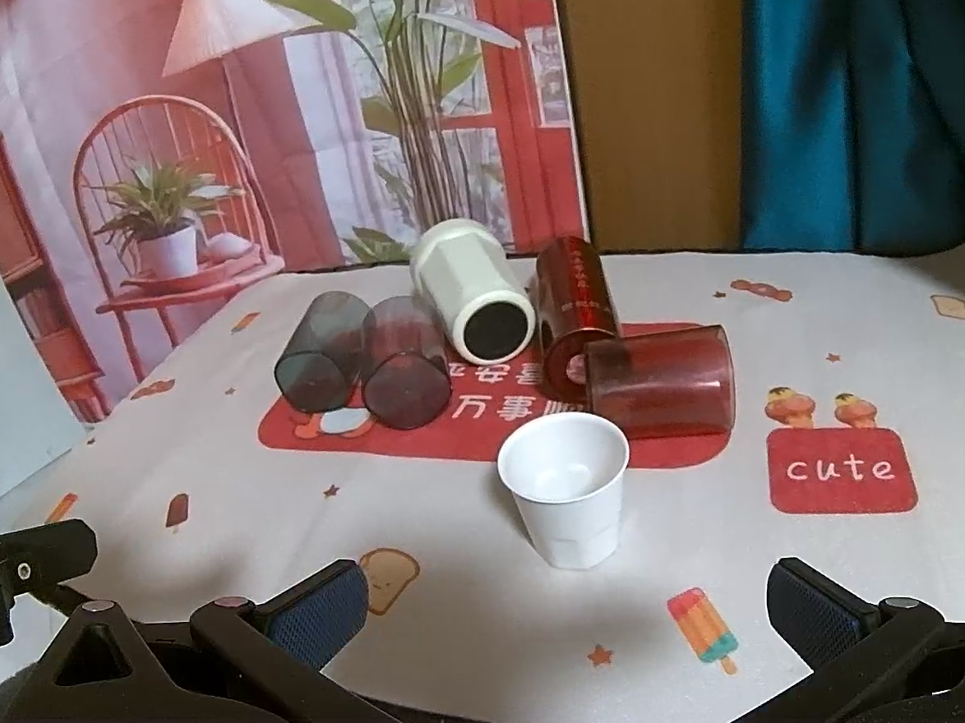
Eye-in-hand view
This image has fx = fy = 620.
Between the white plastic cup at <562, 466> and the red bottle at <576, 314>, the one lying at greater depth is the red bottle.
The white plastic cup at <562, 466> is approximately 5.8 cm in width.
